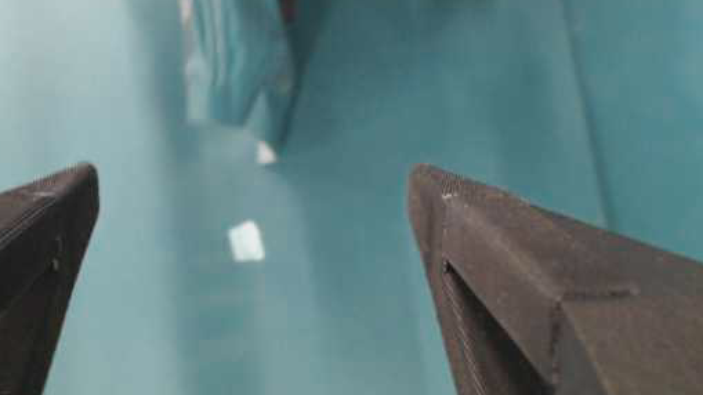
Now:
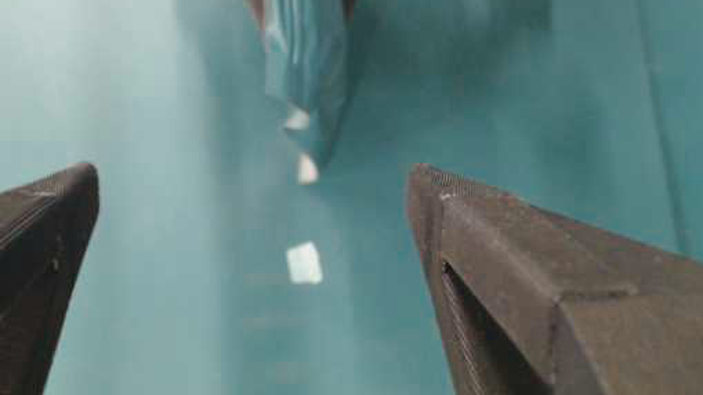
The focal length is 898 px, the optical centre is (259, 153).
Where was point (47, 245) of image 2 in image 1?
on the gripper
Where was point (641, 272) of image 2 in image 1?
on the gripper
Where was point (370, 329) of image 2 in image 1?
[323, 310]
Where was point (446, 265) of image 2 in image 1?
on the gripper
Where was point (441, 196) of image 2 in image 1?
on the gripper
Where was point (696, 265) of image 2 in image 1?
on the gripper
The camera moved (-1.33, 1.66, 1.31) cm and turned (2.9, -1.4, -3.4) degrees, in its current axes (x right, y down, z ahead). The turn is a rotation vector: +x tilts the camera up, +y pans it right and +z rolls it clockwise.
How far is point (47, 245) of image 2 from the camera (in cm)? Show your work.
Match in image 1: it moves with the camera, so can't triangulate
Estimated depth ≈ 12.9 cm
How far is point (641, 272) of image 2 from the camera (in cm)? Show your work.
Match in image 1: it moves with the camera, so can't triangulate
Estimated depth ≈ 9.7 cm
